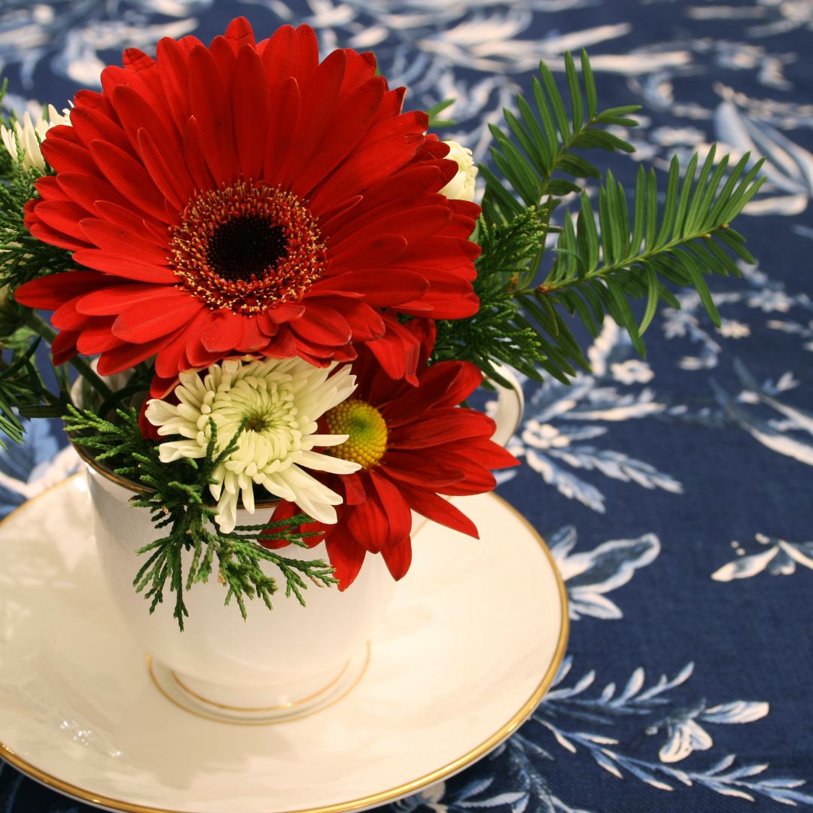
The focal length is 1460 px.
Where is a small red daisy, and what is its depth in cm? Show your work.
Location: (405, 458)
Opposite edges: (339, 588), (454, 361)
Size in the image = sqrt((454 - 339)^2 + (588 - 361)^2) = 254 px
True size: about 5.8 cm
Distance = focal length * true size / size in the image = 1460 * 5.8 / 254 = 33.3 cm
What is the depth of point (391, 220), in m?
0.310
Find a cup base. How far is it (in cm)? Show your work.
Location: (254, 712)
Opposite edges: (166, 698), (352, 689)
Size in the image = sqrt((352 - 166)^2 + (698 - 689)^2) = 186 px
True size: about 5.0 cm
Distance = focal length * true size / size in the image = 1460 * 5.0 / 186 = 39.2 cm
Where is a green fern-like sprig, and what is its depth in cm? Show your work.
Location: (605, 232)
Opposite edges: (586, 53), (586, 366)
Size in the image = 366 - 53 = 313 px
True size: about 7.7 cm
Distance = focal length * true size / size in the image = 1460 * 7.7 / 313 = 35.9 cm
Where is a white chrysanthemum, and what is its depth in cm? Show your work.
Location: (265, 432)
Opposite edges: (148, 404), (357, 464)
Size in the image = sqrt((357 - 148)^2 + (464 - 404)^2) = 217 px
True size: about 4.6 cm
Distance = focal length * true size / size in the image = 1460 * 4.6 / 217 = 30.9 cm
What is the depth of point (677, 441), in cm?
56.0
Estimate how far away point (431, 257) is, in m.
0.310
